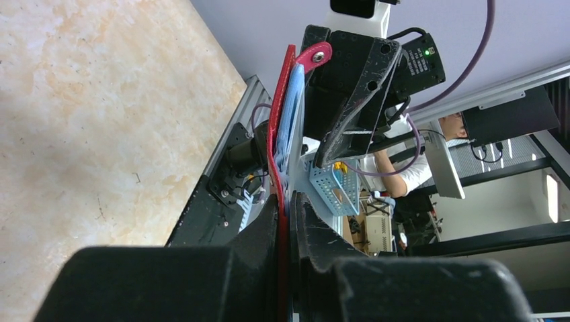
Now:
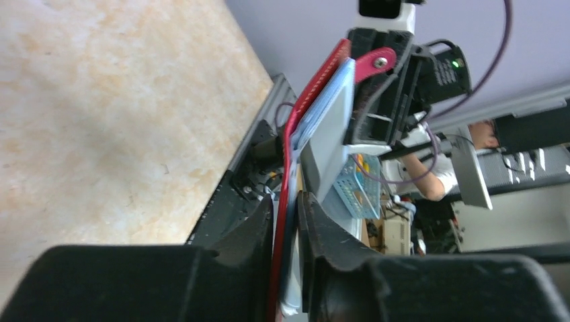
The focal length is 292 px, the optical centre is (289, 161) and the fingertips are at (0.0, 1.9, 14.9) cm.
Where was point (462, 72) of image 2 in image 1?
[435, 61]
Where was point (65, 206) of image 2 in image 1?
[27, 223]
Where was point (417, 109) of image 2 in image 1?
[395, 101]
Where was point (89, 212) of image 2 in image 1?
[55, 228]
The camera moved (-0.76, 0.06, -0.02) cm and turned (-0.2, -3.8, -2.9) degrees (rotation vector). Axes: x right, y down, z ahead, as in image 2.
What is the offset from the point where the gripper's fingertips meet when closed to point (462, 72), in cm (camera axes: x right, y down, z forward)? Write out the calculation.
Match in image 1: (435, 61)
Lens distortion: small
Corrected for the turn = (435, 61) rotated by (0.2, 3.8, 2.9) degrees = (465, 64)
Shift in y = 64 - 72 = -8 px, too small to triangulate
Depth by eye: about 30.7 cm
Right of the camera: about 18.5 cm
Down from the camera: about -9.4 cm
Offset = (right, down, depth) - fingertips = (18.5, -9.4, 30.7) - (0.0, 1.9, 14.9) = (18.5, -11.3, 15.8) cm
Is that point where the fingertips would close? no
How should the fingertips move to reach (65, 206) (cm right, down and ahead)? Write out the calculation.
Match in image 1: (27, 223)
Lens distortion: small
Corrected for the turn = (27, 223) rotated by (0.2, 3.8, 2.9) degrees = (58, 206)
Shift in x = 58 - 65 = -7 px, too small to triangulate
Depth by eye: about 28.4 cm
Right of the camera: about -22.2 cm
Down from the camera: about 4.5 cm
Offset = (right, down, depth) - fingertips = (-22.2, 4.5, 28.4) - (0.0, 1.9, 14.9) = (-22.2, 2.6, 13.5) cm
Is that point where the fingertips would close? no
